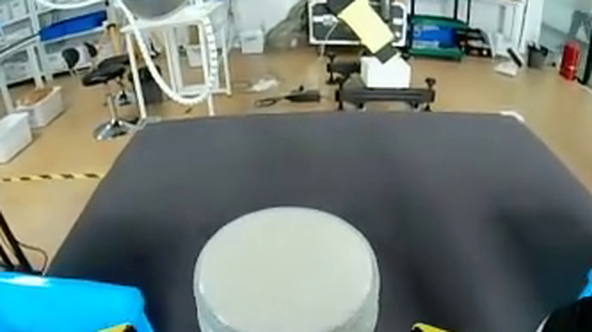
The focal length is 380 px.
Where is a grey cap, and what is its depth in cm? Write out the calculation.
Location: (285, 281)
Endpoints: (196, 300), (377, 300)
Span in pixels = 377 - 196 = 181 px
Actual span ≈ 3.6 cm
Depth = focal length * actual span / span in pixels = 380 * 3.6 / 181 = 7.6 cm
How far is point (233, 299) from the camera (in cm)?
7.0
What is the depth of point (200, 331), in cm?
28.2
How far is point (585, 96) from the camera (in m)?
2.793
